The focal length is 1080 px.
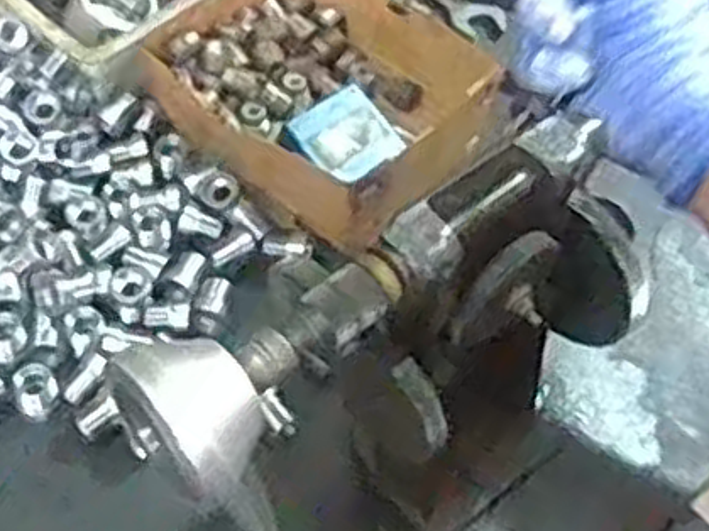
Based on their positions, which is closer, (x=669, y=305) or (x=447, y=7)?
(x=669, y=305)

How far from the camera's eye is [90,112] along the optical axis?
59.6cm

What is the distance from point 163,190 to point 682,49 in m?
0.270

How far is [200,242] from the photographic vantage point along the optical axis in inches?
21.80

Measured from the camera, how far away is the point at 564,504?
1.758ft

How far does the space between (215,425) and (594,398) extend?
272 millimetres

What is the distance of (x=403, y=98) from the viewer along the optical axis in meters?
0.643

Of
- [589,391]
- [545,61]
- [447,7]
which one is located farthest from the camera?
[447,7]

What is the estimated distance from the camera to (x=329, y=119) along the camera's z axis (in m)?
0.583

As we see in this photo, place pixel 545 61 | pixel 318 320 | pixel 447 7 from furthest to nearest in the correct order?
pixel 447 7 → pixel 545 61 → pixel 318 320

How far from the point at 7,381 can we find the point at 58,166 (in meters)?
0.129

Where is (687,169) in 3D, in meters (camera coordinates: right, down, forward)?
(0.132, -0.039, 0.452)

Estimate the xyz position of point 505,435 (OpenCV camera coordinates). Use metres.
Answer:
(0.071, 0.081, 0.541)

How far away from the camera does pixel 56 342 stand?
1.669 ft

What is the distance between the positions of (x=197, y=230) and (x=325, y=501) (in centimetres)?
15.9

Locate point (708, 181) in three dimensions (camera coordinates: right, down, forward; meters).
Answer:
(0.139, -0.034, 0.451)

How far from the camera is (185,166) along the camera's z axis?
0.584 meters

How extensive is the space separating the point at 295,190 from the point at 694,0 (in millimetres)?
216

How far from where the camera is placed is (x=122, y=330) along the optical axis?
52.2 cm

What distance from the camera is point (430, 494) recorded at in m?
0.491

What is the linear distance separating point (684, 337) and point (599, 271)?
144 mm

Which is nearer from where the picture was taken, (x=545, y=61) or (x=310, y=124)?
(x=545, y=61)

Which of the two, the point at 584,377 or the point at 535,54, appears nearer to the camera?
the point at 535,54
